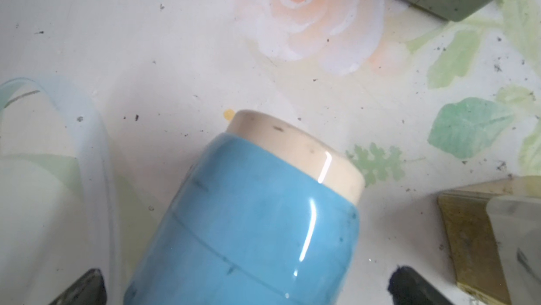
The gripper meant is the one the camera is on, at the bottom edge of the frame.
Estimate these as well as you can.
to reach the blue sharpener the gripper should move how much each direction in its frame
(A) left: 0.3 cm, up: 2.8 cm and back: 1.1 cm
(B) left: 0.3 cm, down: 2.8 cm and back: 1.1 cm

A

